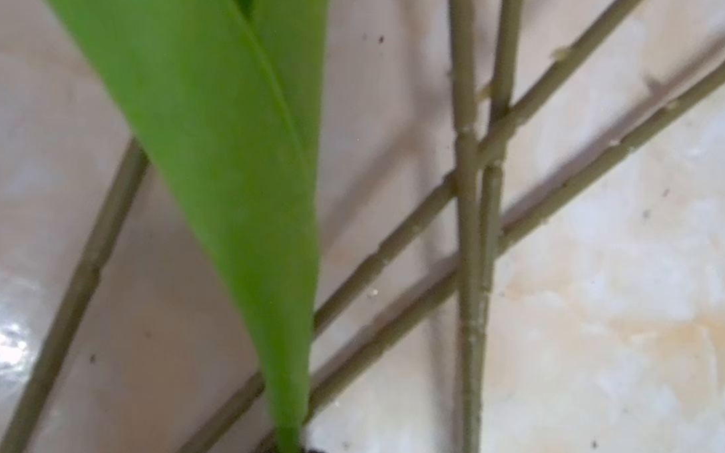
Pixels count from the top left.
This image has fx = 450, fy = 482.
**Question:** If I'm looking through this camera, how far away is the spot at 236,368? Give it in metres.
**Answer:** The spot at 236,368 sits about 0.090 m away.

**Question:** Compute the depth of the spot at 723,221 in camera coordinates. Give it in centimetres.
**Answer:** The depth is 14.2 cm.

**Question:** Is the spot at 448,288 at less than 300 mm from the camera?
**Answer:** Yes

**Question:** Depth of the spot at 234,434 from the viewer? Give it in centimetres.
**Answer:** Depth: 9.3 cm.

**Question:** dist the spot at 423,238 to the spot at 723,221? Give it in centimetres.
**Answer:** approx 9.3 cm

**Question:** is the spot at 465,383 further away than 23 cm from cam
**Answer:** No

